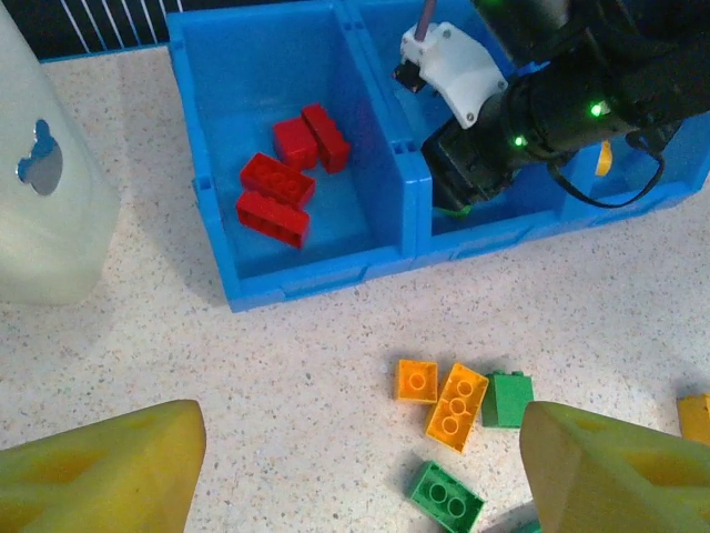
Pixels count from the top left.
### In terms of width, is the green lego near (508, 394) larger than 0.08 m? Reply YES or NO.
NO

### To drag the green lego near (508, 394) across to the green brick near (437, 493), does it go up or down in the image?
Down

